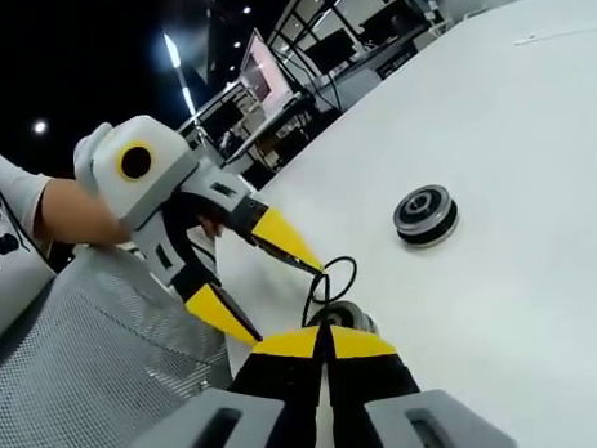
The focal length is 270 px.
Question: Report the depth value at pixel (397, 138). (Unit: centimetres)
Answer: Approximately 32.0 cm.

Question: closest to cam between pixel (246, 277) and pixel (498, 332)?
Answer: Pixel (498, 332).

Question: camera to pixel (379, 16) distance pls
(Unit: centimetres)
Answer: Approximately 205.5 cm.

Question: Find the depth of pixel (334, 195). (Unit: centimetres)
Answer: Approximately 32.7 cm.

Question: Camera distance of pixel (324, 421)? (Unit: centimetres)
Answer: Approximately 11.5 cm.

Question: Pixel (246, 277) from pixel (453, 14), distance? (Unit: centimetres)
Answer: Approximately 244.1 cm.

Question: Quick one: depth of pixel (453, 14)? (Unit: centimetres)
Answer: Approximately 144.9 cm.

